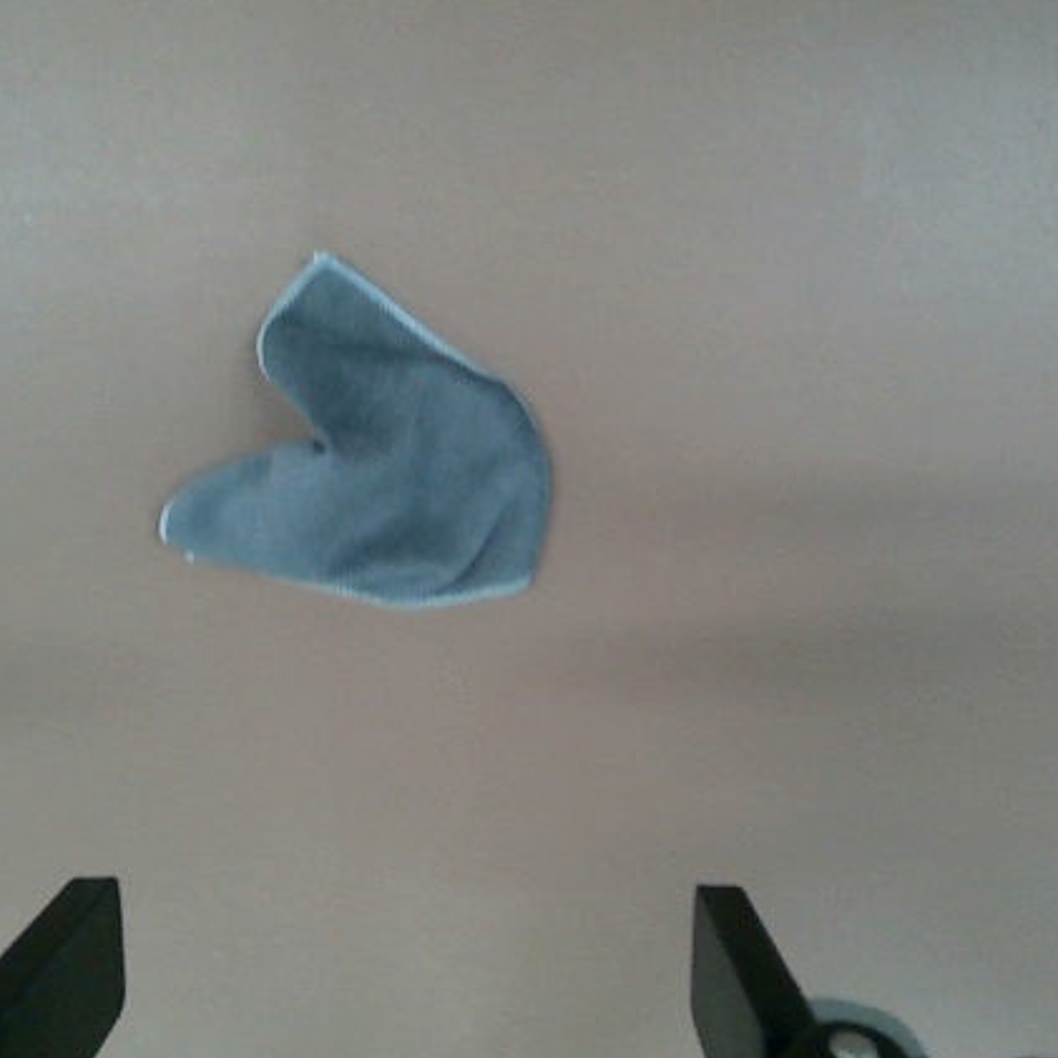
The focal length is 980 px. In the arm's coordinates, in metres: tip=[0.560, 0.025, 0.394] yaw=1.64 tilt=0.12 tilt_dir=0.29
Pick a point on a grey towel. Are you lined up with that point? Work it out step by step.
Grey towel: pixel (410, 506)
Where the gripper would land: (436, 499)
Offset right in the image ~ -0.013 m
Offset up in the image ~ -0.004 m
Image right, in the arm's axes = (cos(yaw), sin(yaw)) = (cos(1.64), sin(1.64)) = (-0.069, 0.998)
Image up, in the arm's axes = (-sin(yaw), cos(yaw)) = (-0.998, -0.069)
Move = offset right * image right + offset up * image up = -0.013 * (-0.069, 0.998) + (-0.004) * (-0.998, -0.069) = (0.005, -0.013) m
New position = tip + move = (0.560, 0.025) + (0.005, -0.013) = (0.565, 0.012) m
Distance to move = sqrt(0.005**2 + (-0.013)**2) = 0.014 m
Lined up (within 0.02 m)? 0.014 < 0.02, so yes
